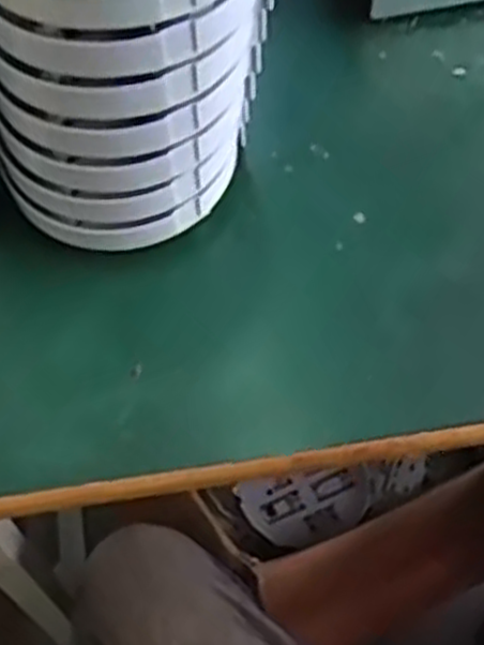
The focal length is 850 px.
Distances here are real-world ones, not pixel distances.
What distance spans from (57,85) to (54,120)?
0.018m

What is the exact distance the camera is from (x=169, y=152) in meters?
0.341

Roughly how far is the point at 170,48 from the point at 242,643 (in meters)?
0.374

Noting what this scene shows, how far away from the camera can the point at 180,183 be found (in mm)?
353

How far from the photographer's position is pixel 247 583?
64.4 centimetres

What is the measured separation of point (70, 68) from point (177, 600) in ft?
1.165

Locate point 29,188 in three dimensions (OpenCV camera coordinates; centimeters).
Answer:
(-8.8, -5.5, 36.2)

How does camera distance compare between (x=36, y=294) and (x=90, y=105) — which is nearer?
(x=90, y=105)

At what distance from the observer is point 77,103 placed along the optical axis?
0.319 metres

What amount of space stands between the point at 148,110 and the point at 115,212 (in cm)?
5.4

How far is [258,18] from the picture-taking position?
353 millimetres

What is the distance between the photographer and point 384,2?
44.3cm

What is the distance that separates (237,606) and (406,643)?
445 mm

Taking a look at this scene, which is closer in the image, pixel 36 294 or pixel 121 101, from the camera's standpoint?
pixel 121 101

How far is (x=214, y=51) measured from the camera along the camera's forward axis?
32.3cm

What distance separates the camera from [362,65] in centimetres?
45.3

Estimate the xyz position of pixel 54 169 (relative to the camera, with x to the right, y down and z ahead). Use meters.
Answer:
(-0.075, -0.059, 0.345)

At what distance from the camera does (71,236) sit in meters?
0.373

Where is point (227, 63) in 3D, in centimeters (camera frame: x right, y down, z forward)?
(-0.6, -9.6, 33.6)

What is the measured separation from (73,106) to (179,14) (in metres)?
0.052
